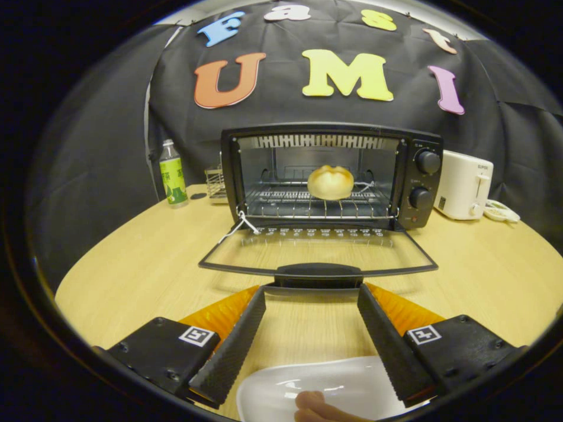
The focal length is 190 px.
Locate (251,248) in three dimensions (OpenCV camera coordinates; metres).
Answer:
(-0.045, 0.064, 0.282)

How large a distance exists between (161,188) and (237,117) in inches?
19.59

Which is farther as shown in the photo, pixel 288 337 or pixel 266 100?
pixel 266 100

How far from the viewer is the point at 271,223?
0.306 m

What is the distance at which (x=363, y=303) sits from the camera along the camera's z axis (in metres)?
0.118

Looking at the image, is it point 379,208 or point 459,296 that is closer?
point 459,296

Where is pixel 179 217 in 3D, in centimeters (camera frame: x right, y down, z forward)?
(-25.0, 1.5, 42.4)

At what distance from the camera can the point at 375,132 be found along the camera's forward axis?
8.36 inches

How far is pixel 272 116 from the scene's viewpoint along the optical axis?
0.605 meters

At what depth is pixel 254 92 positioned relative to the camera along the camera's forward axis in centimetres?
58.1

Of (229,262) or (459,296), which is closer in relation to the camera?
(459,296)

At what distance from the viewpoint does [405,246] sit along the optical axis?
252mm

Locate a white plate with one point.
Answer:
(337, 385)

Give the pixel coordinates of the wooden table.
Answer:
(129,264)

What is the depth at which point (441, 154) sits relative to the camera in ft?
0.658

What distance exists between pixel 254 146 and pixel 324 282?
0.744 ft

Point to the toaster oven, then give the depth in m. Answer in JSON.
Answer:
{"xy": [418, 179], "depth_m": 0.227}

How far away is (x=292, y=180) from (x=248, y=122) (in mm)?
347

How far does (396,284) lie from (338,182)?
0.588 ft

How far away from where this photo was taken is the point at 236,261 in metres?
0.255
